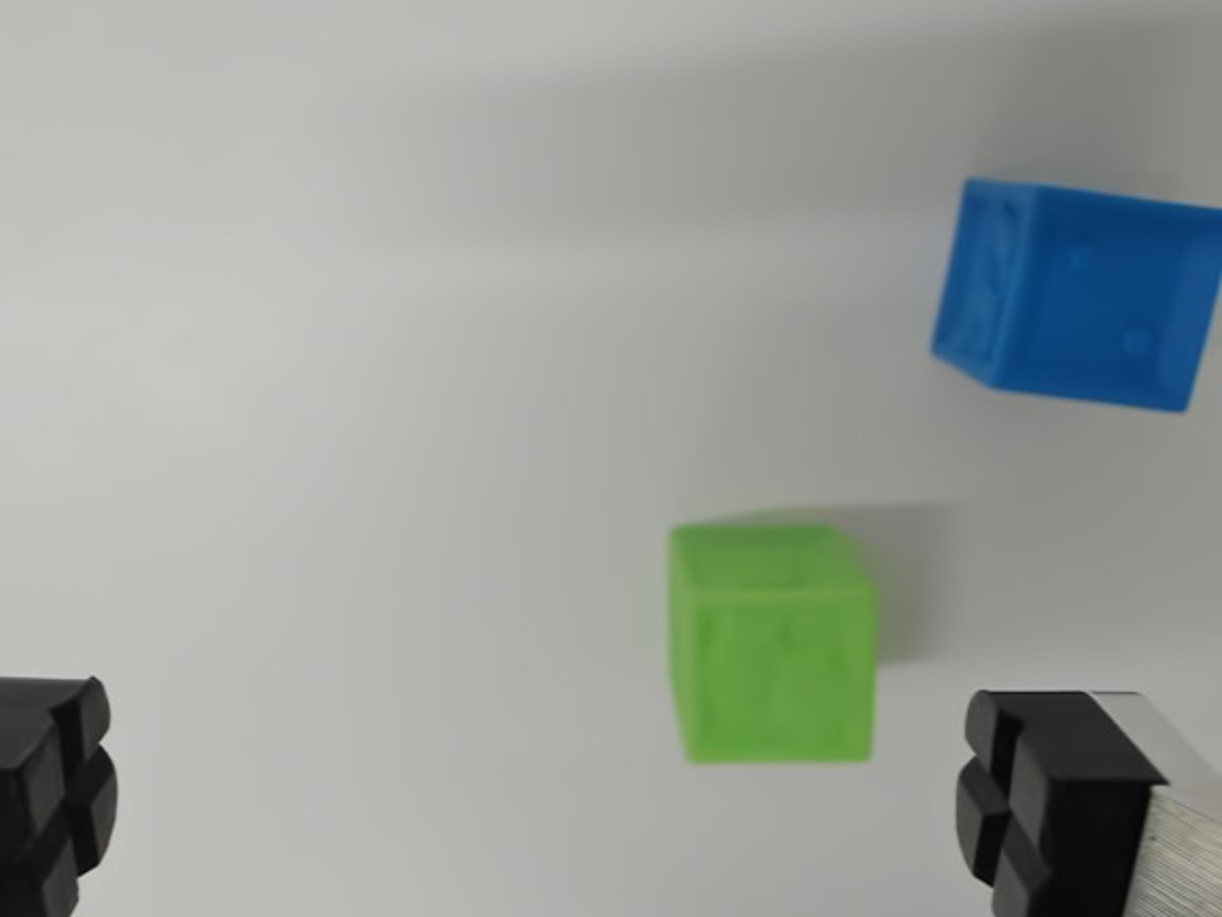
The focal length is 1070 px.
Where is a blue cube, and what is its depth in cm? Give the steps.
Position in the image: (1076, 293)
Edges: (1064, 397), (1093, 191)
Size in pixels = sqrt((1093 - 1064)^2 + (397 - 191)^2) = 208 px
Physical size ≈ 5.3 cm
Distance = focal length * physical size / size in pixels = 1070 * 5.3 / 208 = 27.3 cm
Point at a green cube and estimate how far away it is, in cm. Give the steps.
Position in the image: (769, 648)
Edges: (772, 523), (772, 760)
Size in pixels = 760 - 523 = 237 px
Physical size ≈ 7.4 cm
Distance = focal length * physical size / size in pixels = 1070 * 7.4 / 237 = 33.4 cm
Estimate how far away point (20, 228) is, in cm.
33.3
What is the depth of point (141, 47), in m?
0.320
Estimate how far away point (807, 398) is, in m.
0.342
